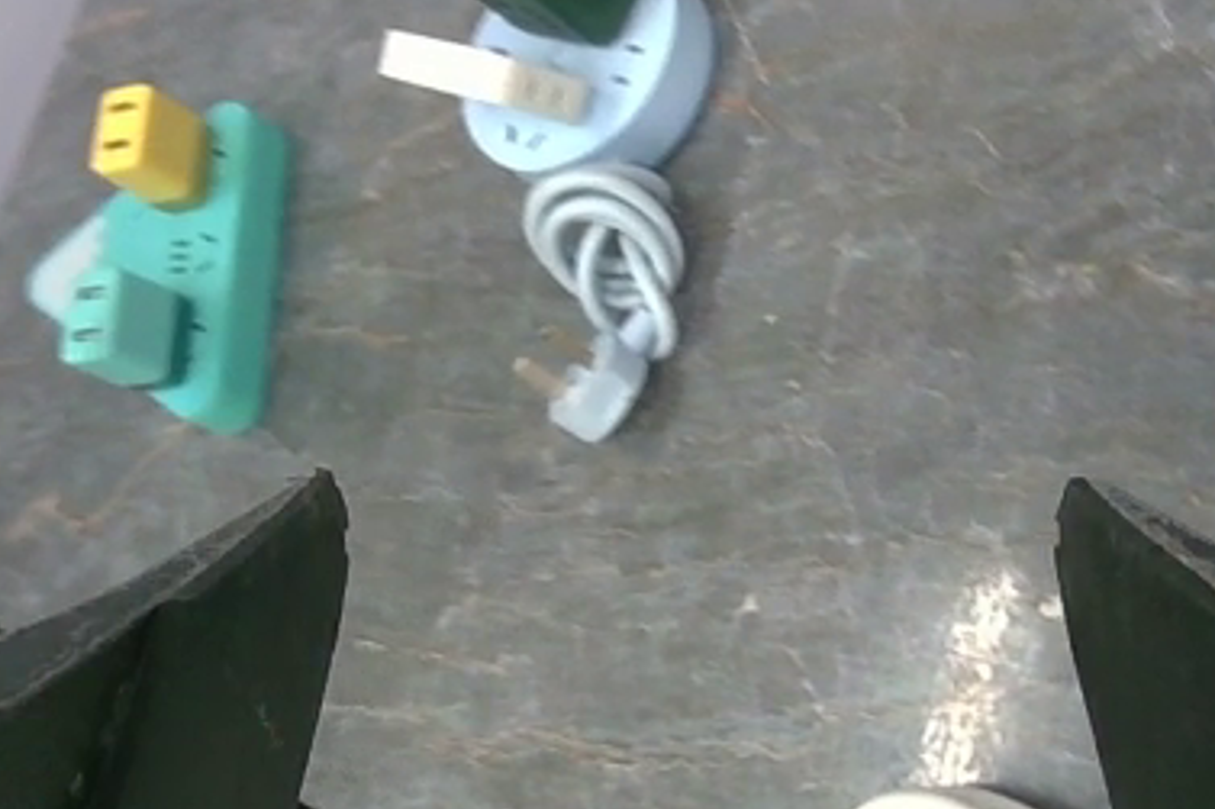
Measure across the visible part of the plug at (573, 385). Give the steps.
Actual span ≈ 3.7 cm
Opposite edges: (548, 418), (613, 334)
Span in the image = √((613 − 548)² + (418 − 334)²) = 106 px
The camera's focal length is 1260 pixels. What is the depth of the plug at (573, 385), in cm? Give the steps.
Distance from the camera = focal length × actual span / span in the image = 1260 × 3.7 / 106 = 44.0 cm
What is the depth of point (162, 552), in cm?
55.9
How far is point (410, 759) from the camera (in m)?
0.46
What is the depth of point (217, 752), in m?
0.11
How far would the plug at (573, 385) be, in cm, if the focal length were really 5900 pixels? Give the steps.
Distance from the camera = focal length × actual span / span in the image = 5900 × 3.7 / 106 = 205.9 cm
